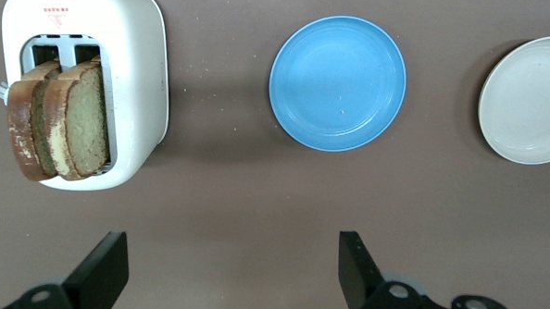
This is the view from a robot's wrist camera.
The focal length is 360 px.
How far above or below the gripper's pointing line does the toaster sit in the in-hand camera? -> Up 126 mm.
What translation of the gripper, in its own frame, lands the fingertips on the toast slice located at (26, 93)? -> Left 190 mm, up 57 mm and forward 150 mm.
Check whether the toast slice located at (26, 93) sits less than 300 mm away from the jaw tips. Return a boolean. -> True
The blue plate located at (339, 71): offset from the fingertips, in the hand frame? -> Right 131 mm, up 76 mm and forward 374 mm.
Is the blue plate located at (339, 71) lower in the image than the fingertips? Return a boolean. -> False.
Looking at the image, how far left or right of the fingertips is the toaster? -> Left 170 mm.
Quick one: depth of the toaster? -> 347 mm.
